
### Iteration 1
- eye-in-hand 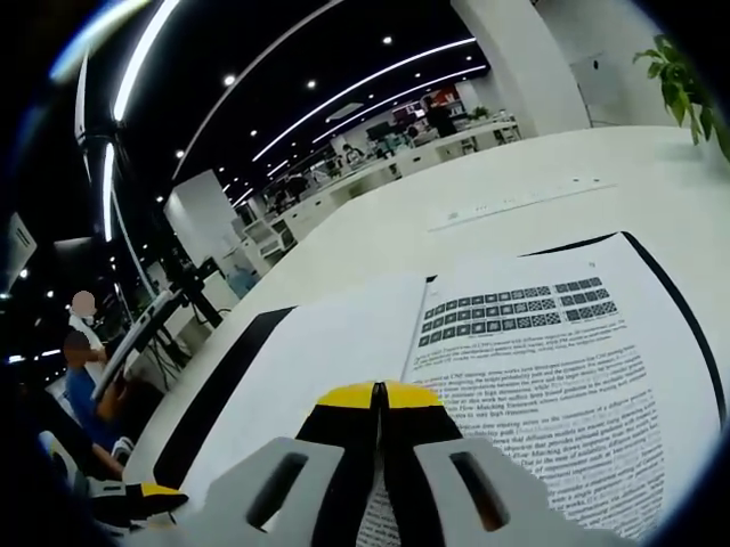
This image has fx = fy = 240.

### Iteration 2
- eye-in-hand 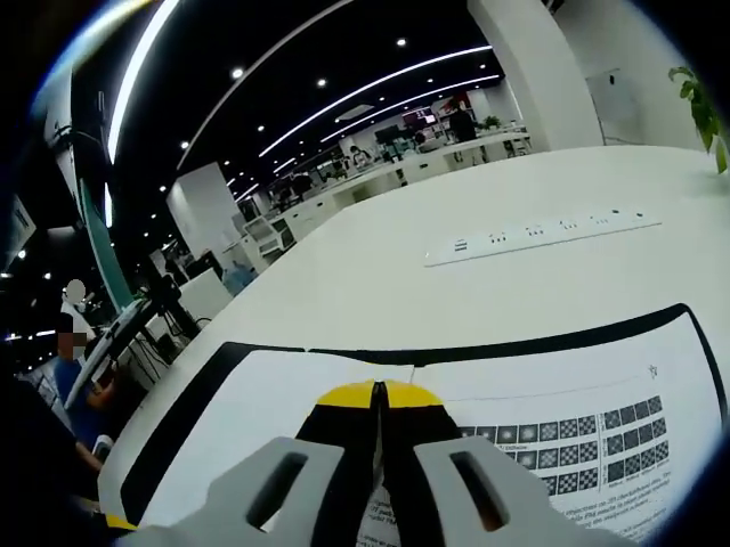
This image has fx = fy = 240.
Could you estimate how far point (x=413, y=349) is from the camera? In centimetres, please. 15.4 cm.
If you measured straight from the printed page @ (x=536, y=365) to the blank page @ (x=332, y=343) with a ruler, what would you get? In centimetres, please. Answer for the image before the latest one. 15.5 cm.
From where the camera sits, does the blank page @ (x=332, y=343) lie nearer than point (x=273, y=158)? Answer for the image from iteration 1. Yes.
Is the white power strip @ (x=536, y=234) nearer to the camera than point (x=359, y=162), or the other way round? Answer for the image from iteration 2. The white power strip @ (x=536, y=234).
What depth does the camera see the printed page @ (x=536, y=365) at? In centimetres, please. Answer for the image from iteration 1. 9.2 cm.
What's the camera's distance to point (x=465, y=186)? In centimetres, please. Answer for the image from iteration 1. 41.9 cm.
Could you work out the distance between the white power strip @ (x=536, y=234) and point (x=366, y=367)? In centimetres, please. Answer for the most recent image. 21.0 cm.
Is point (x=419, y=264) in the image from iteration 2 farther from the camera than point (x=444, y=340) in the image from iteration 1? Yes.
